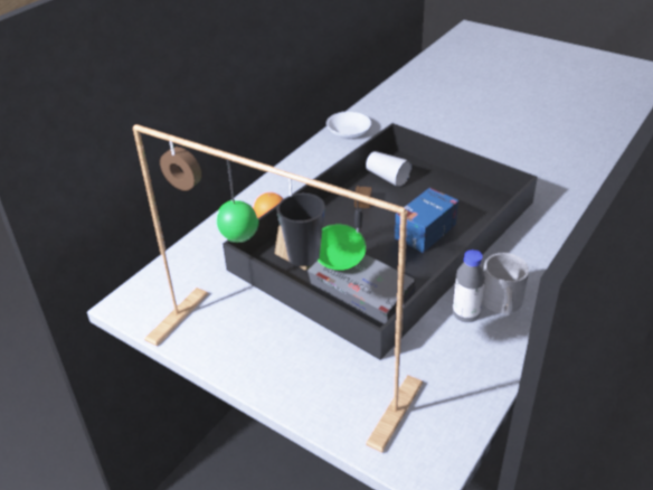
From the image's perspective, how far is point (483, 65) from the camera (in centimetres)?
221.8

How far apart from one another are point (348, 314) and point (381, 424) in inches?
8.19

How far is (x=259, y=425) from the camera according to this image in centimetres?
236.3

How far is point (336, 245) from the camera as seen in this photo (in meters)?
1.47

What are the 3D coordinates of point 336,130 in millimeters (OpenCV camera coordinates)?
(26, -309, 1939)

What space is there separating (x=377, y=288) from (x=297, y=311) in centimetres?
16.3

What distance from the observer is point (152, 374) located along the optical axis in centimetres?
198.0

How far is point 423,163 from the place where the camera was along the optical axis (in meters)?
1.81

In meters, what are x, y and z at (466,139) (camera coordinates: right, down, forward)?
(0.369, -0.278, 1.895)

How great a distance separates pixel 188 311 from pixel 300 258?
447 mm

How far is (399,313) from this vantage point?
3.539 ft

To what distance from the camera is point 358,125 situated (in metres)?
1.95

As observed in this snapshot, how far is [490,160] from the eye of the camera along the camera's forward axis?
1.68 meters

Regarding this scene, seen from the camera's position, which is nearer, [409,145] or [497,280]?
[497,280]

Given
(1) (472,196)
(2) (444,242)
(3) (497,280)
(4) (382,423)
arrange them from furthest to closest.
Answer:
(1) (472,196) → (2) (444,242) → (3) (497,280) → (4) (382,423)

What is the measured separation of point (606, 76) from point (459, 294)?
3.739 feet

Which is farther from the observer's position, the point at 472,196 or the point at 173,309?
the point at 472,196
